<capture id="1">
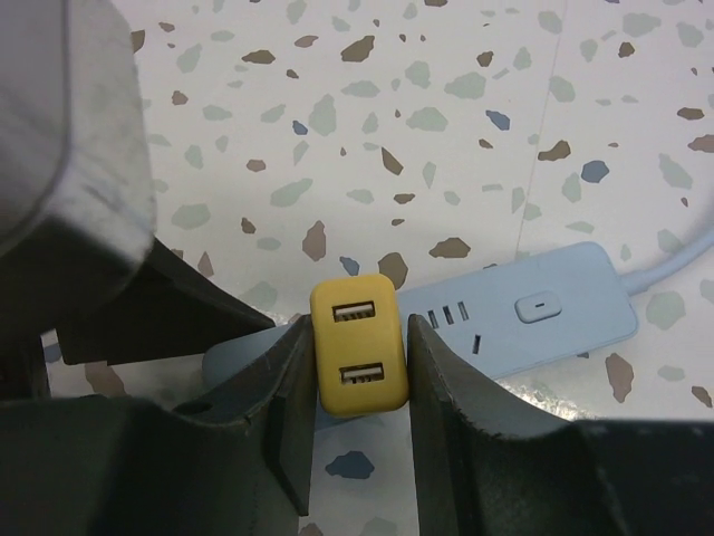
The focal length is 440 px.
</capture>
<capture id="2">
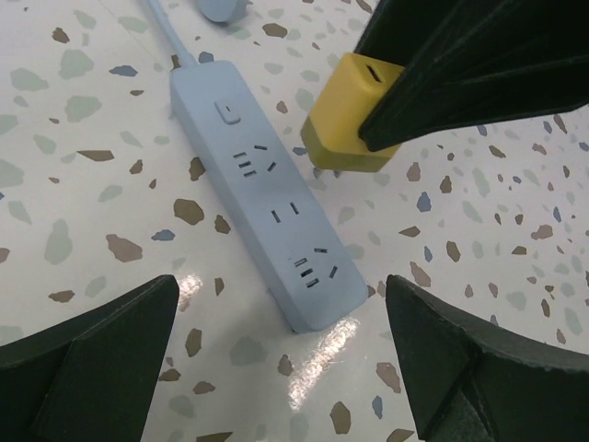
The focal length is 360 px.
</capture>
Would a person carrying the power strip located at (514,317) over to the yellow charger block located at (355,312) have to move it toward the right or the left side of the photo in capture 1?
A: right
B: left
B

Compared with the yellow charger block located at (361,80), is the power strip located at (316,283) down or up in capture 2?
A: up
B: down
B

